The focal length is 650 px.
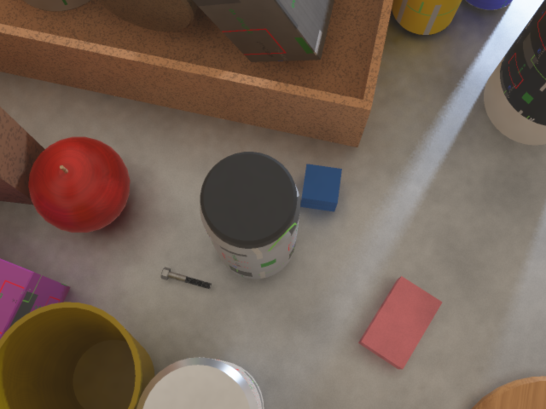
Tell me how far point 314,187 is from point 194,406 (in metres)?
0.190

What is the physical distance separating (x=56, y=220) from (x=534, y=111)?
1.127 ft

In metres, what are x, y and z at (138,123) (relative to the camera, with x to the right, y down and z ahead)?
(-0.106, -0.064, 0.515)

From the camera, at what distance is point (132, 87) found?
0.495 meters

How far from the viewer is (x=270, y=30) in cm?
46.7

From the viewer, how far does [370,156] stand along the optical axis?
0.507 m

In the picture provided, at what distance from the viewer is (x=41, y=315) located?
0.373m

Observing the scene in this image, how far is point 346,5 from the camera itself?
537 mm

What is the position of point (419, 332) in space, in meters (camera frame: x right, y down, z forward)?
(0.103, 0.091, 0.455)

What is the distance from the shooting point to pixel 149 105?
0.519 meters

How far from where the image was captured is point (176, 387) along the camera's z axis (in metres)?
0.347

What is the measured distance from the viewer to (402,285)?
46.3 cm

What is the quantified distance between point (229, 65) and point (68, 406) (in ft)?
0.925

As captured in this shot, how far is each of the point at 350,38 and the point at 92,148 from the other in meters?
0.226

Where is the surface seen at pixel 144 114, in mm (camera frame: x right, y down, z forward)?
(-102, -71, 517)

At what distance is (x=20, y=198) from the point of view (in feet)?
1.586

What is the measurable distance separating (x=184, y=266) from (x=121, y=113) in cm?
13.4
